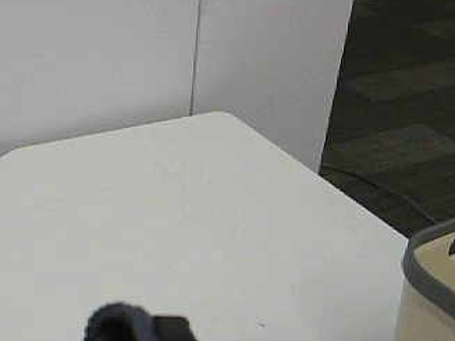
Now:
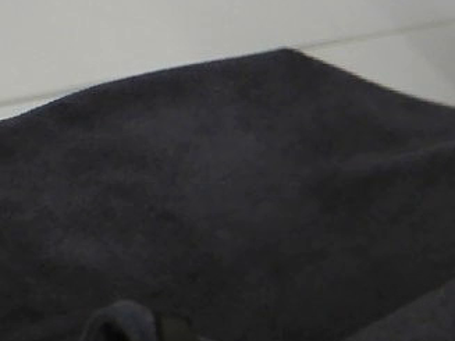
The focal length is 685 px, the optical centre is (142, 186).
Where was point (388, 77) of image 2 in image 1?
out of view
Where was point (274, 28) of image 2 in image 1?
out of view
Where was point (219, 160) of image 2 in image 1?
out of view
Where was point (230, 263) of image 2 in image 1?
out of view
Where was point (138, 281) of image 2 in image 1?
out of view
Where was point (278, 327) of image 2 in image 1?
out of view
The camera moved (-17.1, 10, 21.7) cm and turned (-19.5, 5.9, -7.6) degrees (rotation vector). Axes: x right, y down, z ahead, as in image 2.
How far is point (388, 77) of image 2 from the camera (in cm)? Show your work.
In image 1: out of view, so can't triangulate
Depth by eye ~ 44.2 cm
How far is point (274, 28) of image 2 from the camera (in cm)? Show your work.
In image 1: out of view, so can't triangulate
Depth by eye ~ 45.4 cm
